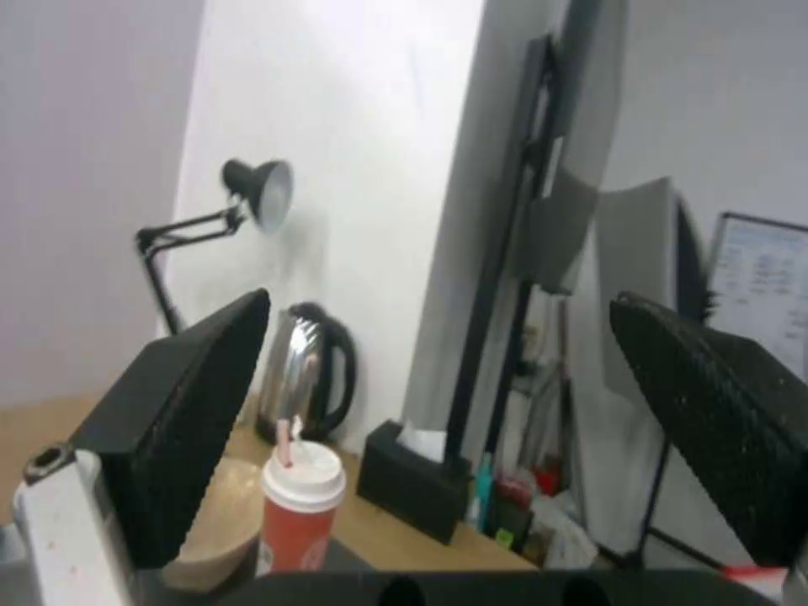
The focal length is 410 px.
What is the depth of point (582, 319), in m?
2.70
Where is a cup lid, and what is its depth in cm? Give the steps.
Pixel: (307, 486)
Opposite edges: (262, 477), (344, 477)
Apparent span = 344 - 262 = 82 px
Real span ~ 8.4 cm
Depth = focal length * real span / apparent span = 410 * 8.4 / 82 = 42.0 cm
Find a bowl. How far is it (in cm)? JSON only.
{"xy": [225, 527], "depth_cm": 59.2}
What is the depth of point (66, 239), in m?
1.07
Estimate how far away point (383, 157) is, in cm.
93.2
